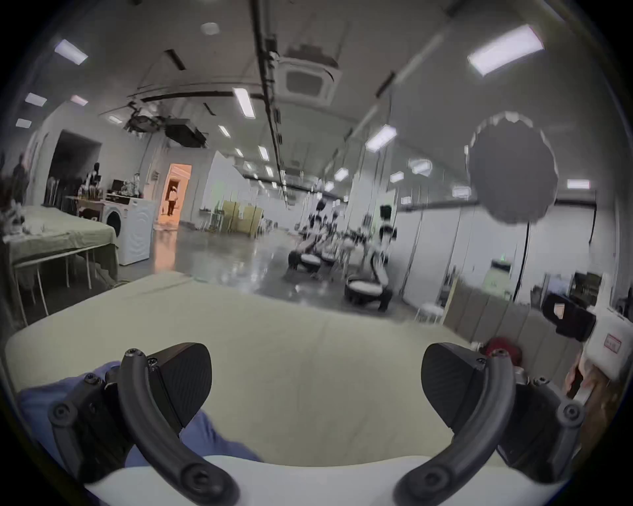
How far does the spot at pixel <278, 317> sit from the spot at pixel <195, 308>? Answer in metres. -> 0.389 m
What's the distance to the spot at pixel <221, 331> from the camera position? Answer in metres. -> 0.586 m
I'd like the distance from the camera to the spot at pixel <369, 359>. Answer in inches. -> 27.7 in
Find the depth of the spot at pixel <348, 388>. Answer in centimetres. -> 49.8 cm
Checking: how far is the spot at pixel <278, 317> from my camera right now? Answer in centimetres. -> 86.4 cm
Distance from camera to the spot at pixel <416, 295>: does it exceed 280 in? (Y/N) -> N
